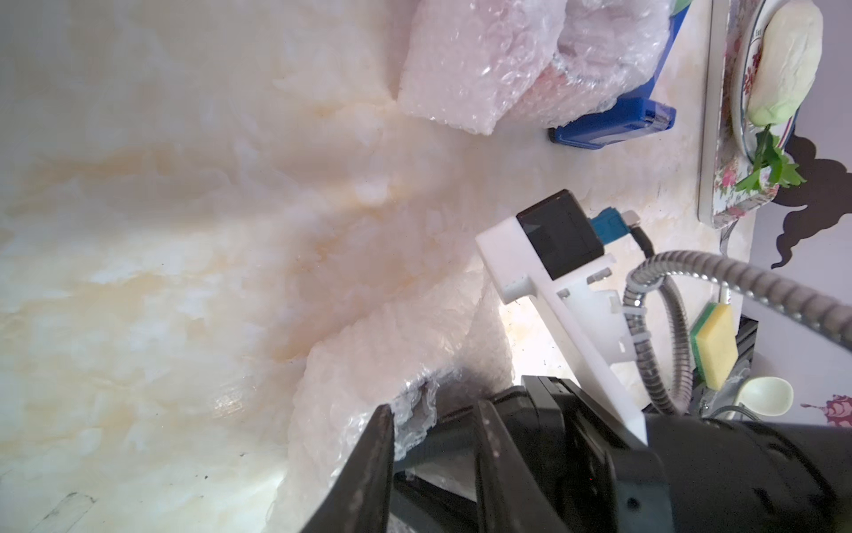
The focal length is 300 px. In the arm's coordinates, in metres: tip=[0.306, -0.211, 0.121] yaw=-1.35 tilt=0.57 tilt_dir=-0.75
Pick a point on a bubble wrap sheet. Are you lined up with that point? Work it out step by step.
Bubble wrap sheet: at (400, 371)
Where the gripper would land: (348, 319)
Offset right in the image ~ 0.007 m
Offset up in the image ~ -0.003 m
Image right, in the arm's axes = (cos(yaw), sin(yaw)) = (cos(-1.35), sin(-1.35)) = (0.219, -0.976)
Image up, in the arm's axes = (-sin(yaw), cos(yaw)) = (0.976, 0.219)
Move = offset right * image right + offset up * image up = 0.007 * (0.219, -0.976) + (-0.003) * (0.976, 0.219) = (-0.001, -0.007) m
Goal = tip + move = (0.306, -0.211) + (-0.001, -0.007) = (0.305, -0.218) m
Distance to move = sqrt((-0.001)**2 + (-0.007)**2) = 0.007 m
Lined up (within 0.02 m)? 0.007 < 0.02, so yes
